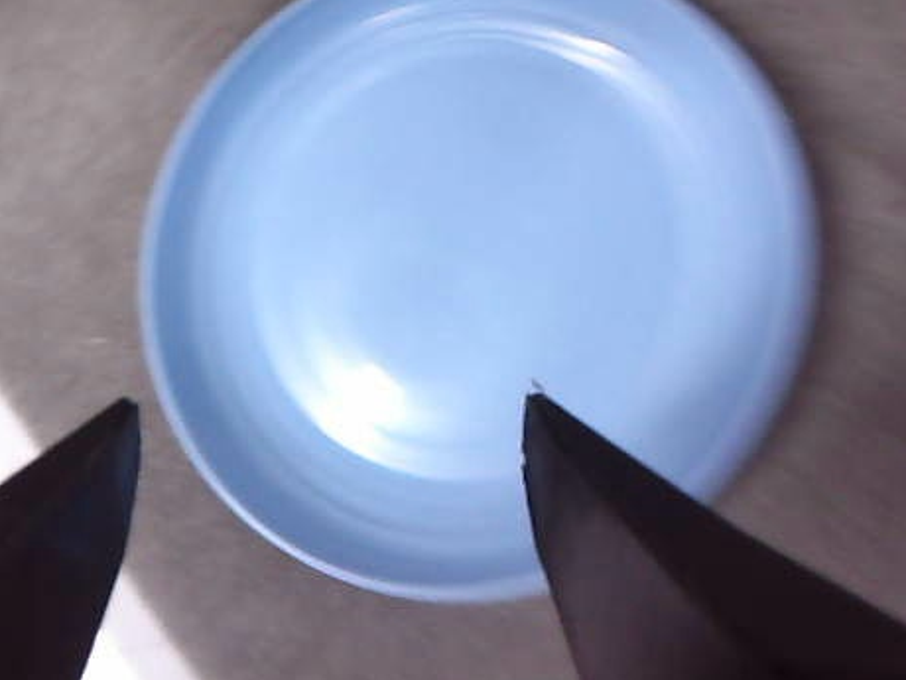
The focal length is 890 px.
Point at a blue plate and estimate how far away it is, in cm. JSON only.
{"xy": [489, 172], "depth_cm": 28.5}
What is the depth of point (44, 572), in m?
0.09
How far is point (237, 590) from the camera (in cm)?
29.1
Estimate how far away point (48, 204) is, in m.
0.35
